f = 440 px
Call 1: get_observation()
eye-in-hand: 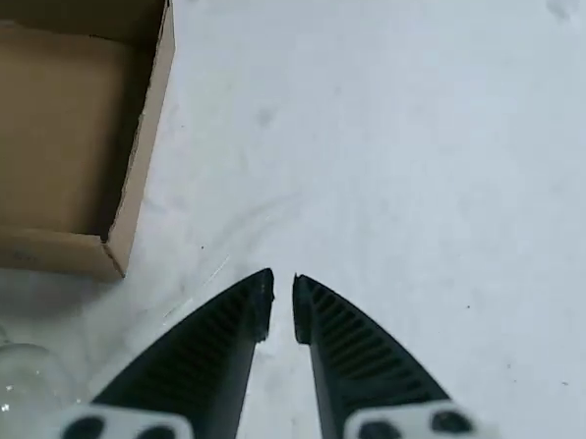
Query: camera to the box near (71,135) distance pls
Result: Around 9.9 inches.
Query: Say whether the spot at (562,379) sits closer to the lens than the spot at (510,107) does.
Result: yes
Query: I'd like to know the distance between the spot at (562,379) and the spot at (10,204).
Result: They're about 12.3 inches apart.
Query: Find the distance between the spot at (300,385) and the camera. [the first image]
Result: The depth is 8.7 inches.
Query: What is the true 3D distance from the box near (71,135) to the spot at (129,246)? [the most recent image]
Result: Approximately 3.0 inches.
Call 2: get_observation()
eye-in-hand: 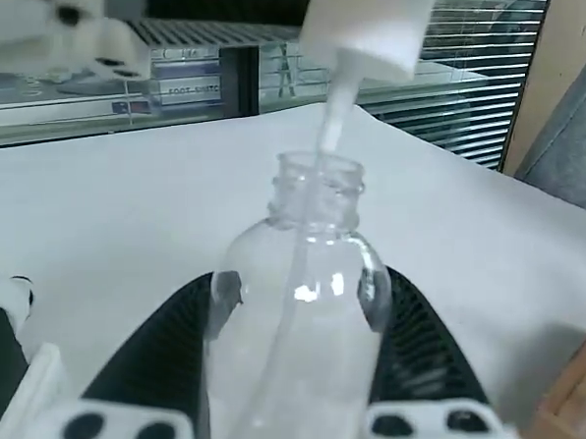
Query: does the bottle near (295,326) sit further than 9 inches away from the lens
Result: no
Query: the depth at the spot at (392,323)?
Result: That's 4.0 inches.
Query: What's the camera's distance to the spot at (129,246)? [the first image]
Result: The depth is 8.9 inches.
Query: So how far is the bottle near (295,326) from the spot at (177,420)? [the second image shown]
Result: Just about 1.5 inches.
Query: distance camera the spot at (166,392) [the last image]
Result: The camera is 3.3 inches from the spot at (166,392).
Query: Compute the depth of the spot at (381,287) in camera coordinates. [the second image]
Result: About 4.4 inches.
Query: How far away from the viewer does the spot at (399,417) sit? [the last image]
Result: About 3.0 inches from the camera.
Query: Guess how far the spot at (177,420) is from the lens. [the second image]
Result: Its depth is about 3.0 inches.
